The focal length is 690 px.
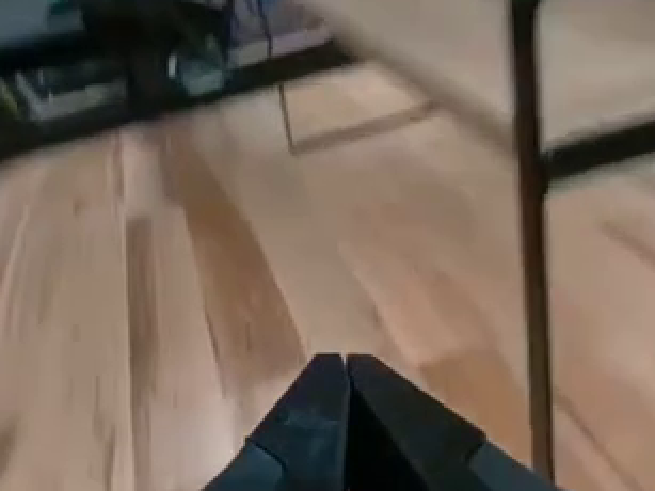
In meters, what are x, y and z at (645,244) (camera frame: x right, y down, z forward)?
(0.166, 0.000, 0.372)

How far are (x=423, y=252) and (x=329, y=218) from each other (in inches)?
3.20

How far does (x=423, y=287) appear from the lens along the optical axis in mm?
373

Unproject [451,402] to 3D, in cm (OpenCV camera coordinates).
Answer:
(5.2, 6.7, 29.6)

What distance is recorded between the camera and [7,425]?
330 mm

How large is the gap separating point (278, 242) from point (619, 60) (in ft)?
0.927

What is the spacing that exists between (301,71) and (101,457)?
1.744 ft

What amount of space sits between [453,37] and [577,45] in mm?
47

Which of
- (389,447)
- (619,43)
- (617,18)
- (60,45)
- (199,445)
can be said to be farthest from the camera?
(60,45)

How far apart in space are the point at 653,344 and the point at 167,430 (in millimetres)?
218

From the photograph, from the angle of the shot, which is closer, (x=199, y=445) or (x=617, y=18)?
(x=617, y=18)

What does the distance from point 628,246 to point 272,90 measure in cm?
44.4

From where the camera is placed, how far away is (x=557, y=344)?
31.7 cm

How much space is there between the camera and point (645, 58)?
182mm

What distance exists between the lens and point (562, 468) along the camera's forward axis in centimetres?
25.8

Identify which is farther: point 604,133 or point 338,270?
point 338,270

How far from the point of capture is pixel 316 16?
1.021 ft

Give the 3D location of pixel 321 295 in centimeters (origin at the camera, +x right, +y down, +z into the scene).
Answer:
(-0.4, 2.8, 38.3)

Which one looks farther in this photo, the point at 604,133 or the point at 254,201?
the point at 254,201

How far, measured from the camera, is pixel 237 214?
0.489 metres

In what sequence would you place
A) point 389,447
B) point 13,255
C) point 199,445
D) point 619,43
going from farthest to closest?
1. point 13,255
2. point 199,445
3. point 619,43
4. point 389,447

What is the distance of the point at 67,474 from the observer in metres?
0.295

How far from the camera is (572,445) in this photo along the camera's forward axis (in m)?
0.267
